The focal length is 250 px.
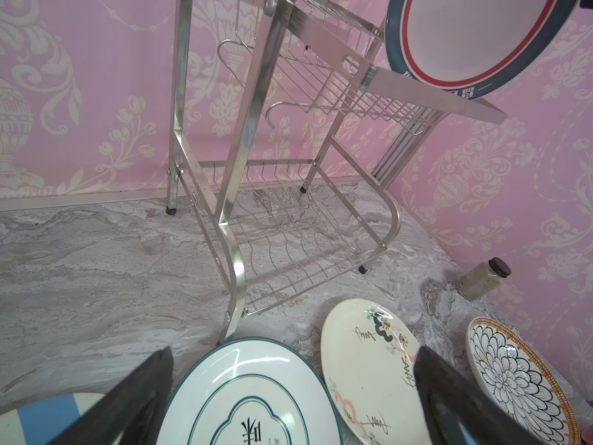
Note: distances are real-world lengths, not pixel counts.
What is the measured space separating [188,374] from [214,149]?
34.9 centimetres

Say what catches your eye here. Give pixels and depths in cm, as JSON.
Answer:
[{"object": "white plate", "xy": [248, 393], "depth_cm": 29.7}, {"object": "small jar", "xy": [483, 279], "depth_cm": 56.5}]

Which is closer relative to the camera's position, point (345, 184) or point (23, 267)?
point (23, 267)

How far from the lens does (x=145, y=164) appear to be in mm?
422

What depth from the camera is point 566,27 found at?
0.53m

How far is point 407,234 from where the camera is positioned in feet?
2.28

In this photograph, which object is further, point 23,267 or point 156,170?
point 156,170

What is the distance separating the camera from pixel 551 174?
0.58 meters

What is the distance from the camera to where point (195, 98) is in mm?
389

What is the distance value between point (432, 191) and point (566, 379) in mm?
519

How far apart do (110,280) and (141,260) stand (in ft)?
0.14

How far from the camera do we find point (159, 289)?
338mm

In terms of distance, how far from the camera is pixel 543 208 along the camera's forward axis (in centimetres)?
59.3

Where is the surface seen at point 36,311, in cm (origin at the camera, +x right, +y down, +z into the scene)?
(-28.4, 9.1, 27.1)

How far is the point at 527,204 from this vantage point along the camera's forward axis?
0.61 metres

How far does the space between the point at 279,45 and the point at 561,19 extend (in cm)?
28.7

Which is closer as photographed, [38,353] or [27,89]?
[38,353]

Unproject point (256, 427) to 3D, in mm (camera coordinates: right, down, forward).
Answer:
(-45, 215, 283)
